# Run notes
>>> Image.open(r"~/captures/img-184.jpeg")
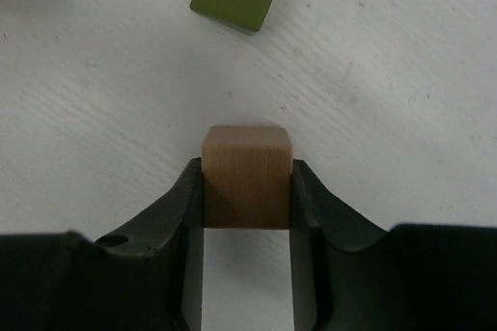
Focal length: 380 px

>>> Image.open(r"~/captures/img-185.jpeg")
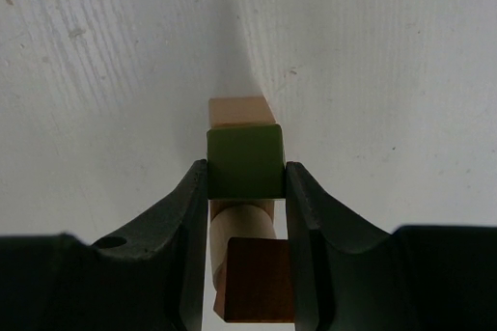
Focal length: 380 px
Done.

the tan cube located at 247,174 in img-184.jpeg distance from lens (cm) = 12.8
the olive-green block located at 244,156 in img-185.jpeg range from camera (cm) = 14.3
